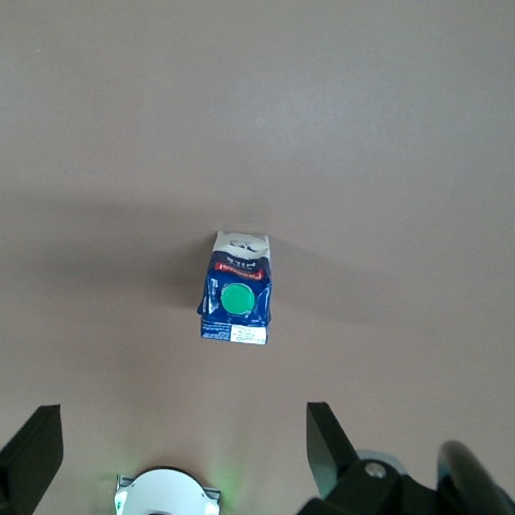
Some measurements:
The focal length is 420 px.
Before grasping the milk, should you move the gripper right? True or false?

True

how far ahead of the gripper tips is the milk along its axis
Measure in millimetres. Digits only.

265

